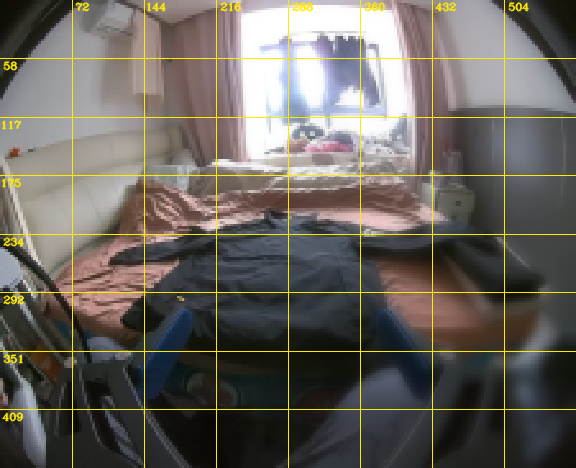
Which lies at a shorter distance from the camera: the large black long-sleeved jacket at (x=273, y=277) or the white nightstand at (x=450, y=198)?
The large black long-sleeved jacket.
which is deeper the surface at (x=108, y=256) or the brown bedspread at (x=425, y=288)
The surface at (x=108, y=256).
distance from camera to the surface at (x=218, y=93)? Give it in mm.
1610 millimeters.
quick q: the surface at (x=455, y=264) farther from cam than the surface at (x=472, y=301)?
Yep.
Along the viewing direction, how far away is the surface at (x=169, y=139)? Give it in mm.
1747 millimeters.
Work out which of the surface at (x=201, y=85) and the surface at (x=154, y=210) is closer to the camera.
The surface at (x=154, y=210).
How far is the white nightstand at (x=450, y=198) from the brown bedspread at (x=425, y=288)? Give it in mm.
1331 millimeters.
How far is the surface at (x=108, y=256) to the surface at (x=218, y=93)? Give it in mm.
1625 millimeters.
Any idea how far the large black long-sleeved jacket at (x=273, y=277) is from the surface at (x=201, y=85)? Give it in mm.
1981 millimeters.
